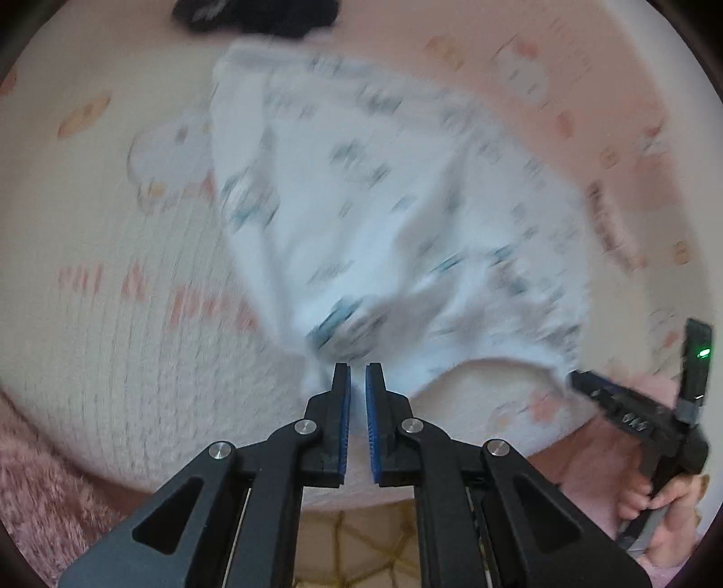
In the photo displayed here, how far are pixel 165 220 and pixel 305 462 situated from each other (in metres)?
0.15

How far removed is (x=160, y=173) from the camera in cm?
13.5

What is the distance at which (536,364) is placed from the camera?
18.5 centimetres

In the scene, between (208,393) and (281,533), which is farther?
(208,393)

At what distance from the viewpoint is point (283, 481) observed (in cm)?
5.5

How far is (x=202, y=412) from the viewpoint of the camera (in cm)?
11.6

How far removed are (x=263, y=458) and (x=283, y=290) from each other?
91mm

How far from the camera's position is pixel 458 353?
0.526ft

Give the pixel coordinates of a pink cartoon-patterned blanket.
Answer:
(91, 253)

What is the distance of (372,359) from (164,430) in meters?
0.12

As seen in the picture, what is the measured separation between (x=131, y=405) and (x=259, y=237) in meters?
0.12

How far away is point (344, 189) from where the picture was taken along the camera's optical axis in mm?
164

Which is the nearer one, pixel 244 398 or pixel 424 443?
pixel 424 443

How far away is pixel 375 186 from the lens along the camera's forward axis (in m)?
0.17

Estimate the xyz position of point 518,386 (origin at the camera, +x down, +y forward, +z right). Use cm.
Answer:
(6.2, 17.6, 11.8)

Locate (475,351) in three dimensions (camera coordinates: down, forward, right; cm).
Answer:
(3.1, 16.7, 7.5)

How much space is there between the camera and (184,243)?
13.3cm

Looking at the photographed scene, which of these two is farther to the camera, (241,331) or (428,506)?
(241,331)
